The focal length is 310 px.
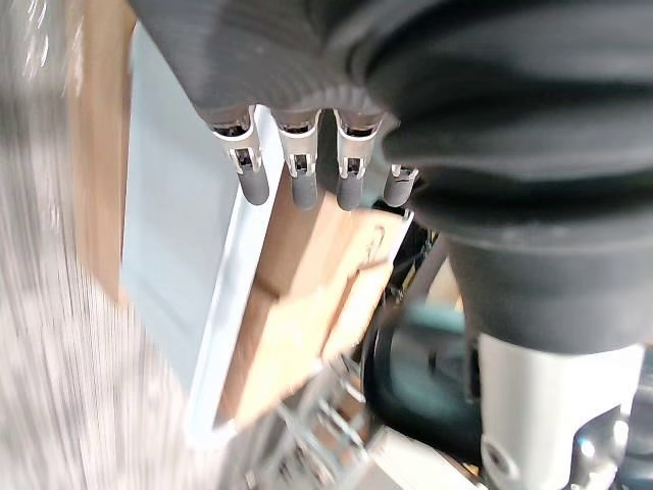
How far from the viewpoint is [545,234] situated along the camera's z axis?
4.6cm

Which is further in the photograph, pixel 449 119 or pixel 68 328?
pixel 68 328

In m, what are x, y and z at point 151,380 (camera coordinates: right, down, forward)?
(-0.641, 0.439, 1.078)

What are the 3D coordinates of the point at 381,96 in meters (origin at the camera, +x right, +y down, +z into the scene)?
(0.010, -0.033, 0.065)

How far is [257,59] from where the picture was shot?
2.90 inches

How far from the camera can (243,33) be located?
0.215 feet

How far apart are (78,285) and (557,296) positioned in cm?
89.6

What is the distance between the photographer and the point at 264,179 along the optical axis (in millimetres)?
157

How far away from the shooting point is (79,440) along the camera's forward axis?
0.968 meters

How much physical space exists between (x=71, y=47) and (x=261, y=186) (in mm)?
538

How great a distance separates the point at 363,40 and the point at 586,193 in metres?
0.045

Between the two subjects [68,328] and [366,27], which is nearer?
[366,27]

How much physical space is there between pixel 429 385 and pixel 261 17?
20.3 centimetres

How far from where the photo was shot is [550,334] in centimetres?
5.1

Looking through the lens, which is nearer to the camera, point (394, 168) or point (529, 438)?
point (529, 438)

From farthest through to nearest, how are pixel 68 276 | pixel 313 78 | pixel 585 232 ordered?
pixel 68 276 → pixel 313 78 → pixel 585 232

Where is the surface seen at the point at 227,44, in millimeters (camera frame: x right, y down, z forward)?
(-24, -48, 70)

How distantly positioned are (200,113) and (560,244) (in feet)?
0.352

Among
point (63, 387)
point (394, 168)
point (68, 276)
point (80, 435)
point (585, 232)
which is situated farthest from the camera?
point (80, 435)

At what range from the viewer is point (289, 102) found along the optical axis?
88 mm

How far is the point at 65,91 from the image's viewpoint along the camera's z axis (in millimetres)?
493

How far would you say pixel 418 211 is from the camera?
0.211 ft

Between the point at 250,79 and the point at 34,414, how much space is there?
1.138 m
